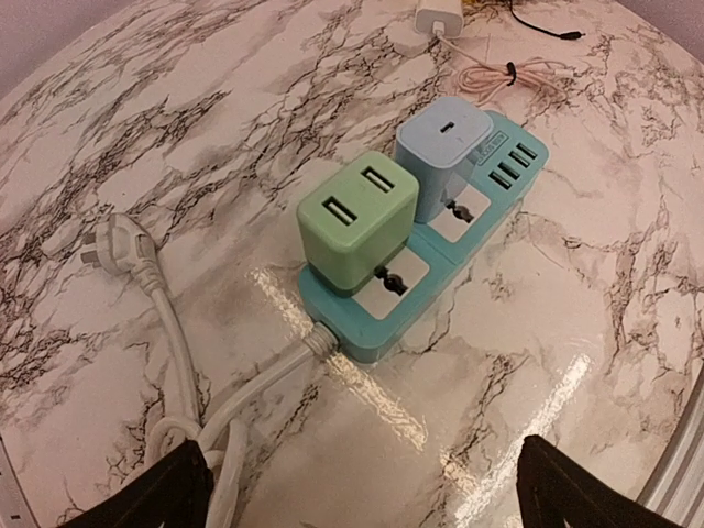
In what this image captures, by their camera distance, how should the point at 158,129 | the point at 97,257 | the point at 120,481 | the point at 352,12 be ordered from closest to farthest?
the point at 120,481 < the point at 97,257 < the point at 158,129 < the point at 352,12

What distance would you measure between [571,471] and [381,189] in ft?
0.332

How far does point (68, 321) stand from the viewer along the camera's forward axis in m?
0.180

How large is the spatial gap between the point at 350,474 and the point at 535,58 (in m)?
0.350

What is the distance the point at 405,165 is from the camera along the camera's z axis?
0.139m

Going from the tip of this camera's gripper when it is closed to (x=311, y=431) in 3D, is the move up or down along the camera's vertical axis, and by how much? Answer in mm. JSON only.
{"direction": "down", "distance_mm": 21}

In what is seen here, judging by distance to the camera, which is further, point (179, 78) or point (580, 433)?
point (179, 78)

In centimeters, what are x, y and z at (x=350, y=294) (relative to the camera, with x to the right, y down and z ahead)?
(-0.4, 0.9, 15.0)

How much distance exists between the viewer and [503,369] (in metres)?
0.171

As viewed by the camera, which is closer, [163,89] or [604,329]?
[604,329]

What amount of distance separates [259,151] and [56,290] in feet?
0.544

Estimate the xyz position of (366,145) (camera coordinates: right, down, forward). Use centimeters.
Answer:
(0.5, -7.9, 22.6)

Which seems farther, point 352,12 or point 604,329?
point 352,12

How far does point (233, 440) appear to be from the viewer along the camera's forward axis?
0.478ft

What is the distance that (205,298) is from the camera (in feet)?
0.612

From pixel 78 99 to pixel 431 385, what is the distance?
39.2 centimetres

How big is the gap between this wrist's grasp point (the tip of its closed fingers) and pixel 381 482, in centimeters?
7.3

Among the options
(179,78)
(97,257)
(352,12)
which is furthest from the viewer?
(352,12)

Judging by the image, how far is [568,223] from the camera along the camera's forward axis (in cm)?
20.4

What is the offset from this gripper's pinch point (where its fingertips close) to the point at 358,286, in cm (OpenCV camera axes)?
(-0.1, -4.7, 5.4)

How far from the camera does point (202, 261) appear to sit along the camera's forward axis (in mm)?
195

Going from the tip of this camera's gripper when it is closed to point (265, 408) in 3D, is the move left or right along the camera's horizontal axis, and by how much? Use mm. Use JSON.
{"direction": "left", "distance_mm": 45}

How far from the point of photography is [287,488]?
15.0 cm

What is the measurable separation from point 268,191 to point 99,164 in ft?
0.489

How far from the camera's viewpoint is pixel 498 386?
0.168 metres

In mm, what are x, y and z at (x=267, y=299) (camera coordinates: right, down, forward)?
(-47, 14, 186)

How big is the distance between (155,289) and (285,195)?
9.1 cm
